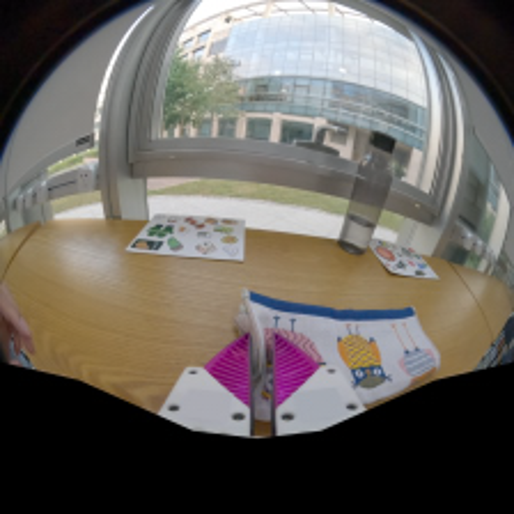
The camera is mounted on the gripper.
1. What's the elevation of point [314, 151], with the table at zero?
Its height is 0.171 m.
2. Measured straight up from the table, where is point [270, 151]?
It's 0.152 m up.
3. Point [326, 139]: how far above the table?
Its height is 0.208 m.
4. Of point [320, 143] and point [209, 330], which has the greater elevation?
Point [320, 143] is higher.
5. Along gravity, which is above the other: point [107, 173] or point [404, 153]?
It's point [404, 153].
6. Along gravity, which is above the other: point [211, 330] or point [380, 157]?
Point [380, 157] is higher.
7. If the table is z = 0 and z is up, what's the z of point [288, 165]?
It's 0.130 m up.
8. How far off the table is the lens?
The camera is at 0.188 m.
